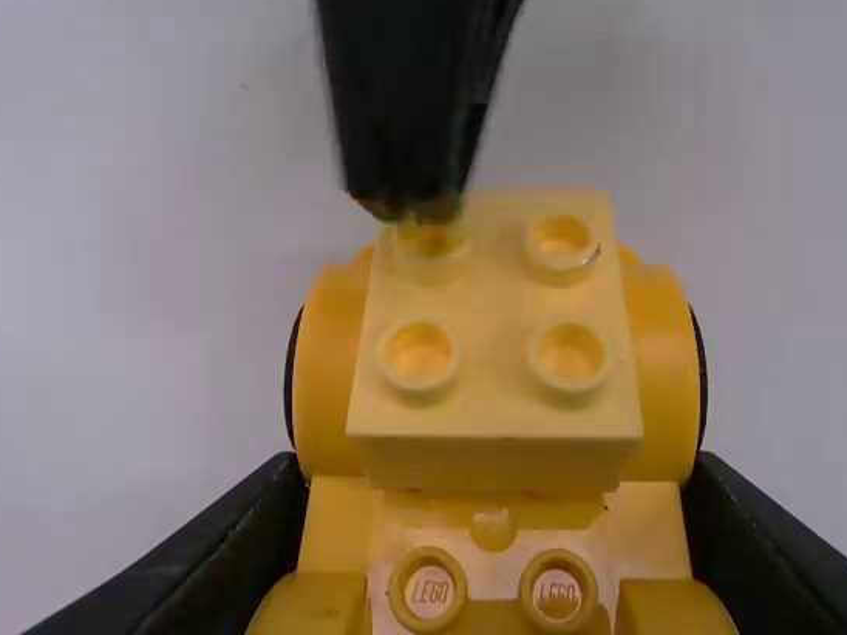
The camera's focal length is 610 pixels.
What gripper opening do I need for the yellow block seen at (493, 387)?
~3.2cm
